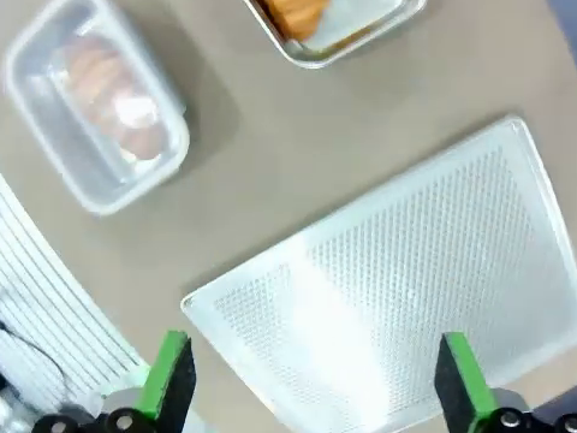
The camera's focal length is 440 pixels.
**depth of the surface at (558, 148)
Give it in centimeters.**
37.6 centimeters.

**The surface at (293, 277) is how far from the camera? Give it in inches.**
17.9 inches.

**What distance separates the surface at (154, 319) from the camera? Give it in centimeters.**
49.6 centimeters.

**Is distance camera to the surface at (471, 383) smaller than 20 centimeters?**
Yes.

